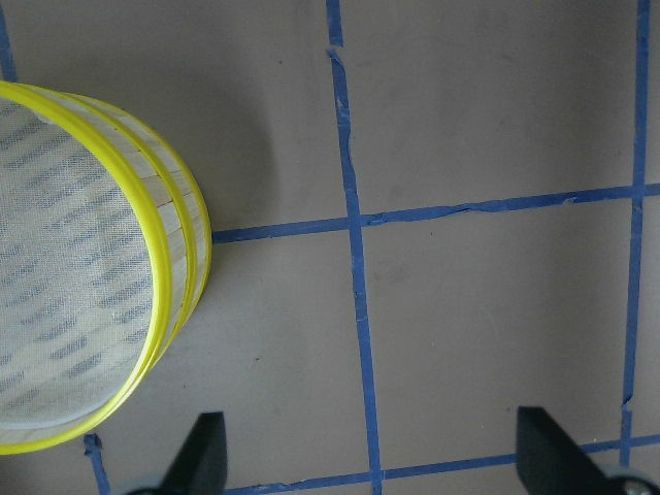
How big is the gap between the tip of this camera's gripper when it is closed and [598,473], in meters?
0.070

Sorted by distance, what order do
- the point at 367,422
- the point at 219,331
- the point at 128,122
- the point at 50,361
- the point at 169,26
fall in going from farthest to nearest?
the point at 367,422
the point at 219,331
the point at 169,26
the point at 128,122
the point at 50,361

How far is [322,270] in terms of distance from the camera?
39.3 cm

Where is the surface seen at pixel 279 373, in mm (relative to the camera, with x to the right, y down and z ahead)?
(-45, 108, 412)

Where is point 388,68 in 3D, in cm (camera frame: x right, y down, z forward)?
(4.2, -13.5, 36.0)

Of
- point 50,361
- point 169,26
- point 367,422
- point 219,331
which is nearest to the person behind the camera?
point 50,361

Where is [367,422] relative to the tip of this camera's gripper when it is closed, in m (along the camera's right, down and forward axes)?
(0.020, 0.098, 0.266)

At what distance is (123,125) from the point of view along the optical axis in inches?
11.93

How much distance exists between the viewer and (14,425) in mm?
299

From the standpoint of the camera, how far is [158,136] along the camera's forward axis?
0.352 metres

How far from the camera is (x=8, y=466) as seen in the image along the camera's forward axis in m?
0.422

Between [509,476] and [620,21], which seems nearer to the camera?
[620,21]

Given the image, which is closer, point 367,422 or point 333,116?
point 333,116

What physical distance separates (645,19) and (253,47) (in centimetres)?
29.7

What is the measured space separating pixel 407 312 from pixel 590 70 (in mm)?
237

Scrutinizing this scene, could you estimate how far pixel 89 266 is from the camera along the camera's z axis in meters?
0.292

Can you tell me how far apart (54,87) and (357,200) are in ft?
0.790

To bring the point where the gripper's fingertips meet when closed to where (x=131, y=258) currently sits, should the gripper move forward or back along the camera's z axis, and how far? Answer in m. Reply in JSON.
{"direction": "forward", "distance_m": 0.132}

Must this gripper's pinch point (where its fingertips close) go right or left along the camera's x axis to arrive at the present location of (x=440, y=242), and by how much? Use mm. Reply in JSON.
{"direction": "right", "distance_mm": 77}

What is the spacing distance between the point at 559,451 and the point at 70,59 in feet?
1.267

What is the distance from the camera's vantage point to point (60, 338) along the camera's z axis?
0.301 m

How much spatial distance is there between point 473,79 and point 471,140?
0.149 ft

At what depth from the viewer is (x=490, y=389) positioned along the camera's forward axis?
0.425m

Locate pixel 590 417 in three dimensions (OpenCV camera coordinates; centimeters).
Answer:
(23.6, 15.5, 43.6)

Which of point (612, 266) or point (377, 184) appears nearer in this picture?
point (377, 184)

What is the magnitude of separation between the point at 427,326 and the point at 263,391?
0.152 metres

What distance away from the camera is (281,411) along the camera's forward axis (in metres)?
0.420
